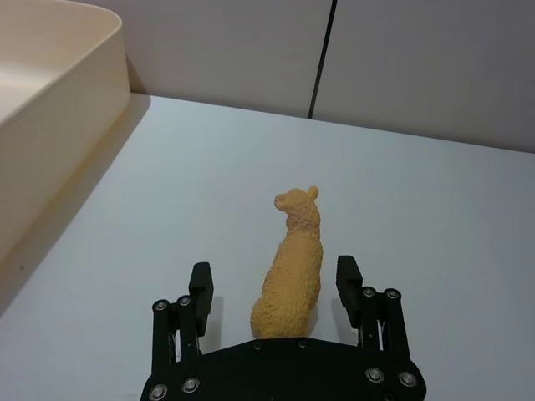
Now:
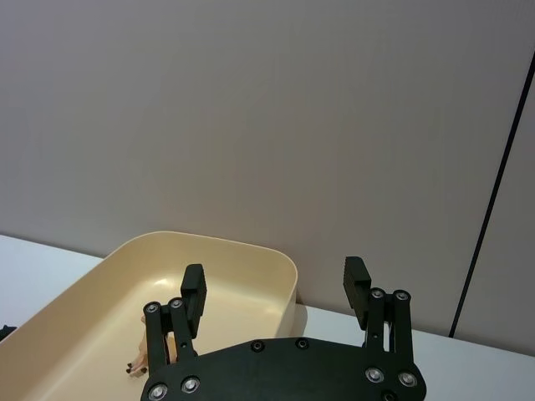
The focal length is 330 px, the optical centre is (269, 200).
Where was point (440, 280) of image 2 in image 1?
[297, 42]
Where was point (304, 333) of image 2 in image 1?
[144, 118]
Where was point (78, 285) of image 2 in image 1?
out of view
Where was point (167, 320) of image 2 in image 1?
on the gripper
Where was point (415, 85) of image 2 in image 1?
out of view
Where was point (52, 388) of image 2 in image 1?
out of view
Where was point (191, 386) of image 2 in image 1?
on the gripper
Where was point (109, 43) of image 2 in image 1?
out of view
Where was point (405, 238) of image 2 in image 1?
out of view
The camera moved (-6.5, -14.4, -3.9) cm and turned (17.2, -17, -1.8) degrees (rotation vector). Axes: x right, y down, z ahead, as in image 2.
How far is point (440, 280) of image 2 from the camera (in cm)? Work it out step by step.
Same point in image 1: (297, 42)
Lens distortion: small
Without the rotation = (297, 42) rotated by (-17.2, 17, 1.8) degrees = (398, 148)
Shift in y = 148 - 280 = -132 px
Pixels from centre = 148 - 200 = -52 px
Depth = (focal length * move down - pixels from centre * move ahead) / shift = (330 * (-14.4) - (-52) * (-3.9)) / (-132) = (-4752 - 202.8) / (-132) = -4954.8 / (-132) = 37.5 cm
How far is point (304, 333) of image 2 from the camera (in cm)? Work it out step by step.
Same point in image 1: (144, 118)
Lens distortion: small
Without the rotation = (144, 118) rotated by (-17.2, 17, 1.8) degrees = (251, 219)
Shift in y = 219 - 333 = -114 px
Pixels from centre = 219 - 200 = 19 px
Depth = (focal length * move down - pixels from centre * move ahead) / shift = (330 * (-14.4) - 19 * (-3.9)) / (-114) = (-4752 - (-74.1)) / (-114) = -4677.9 / (-114) = 41.0 cm
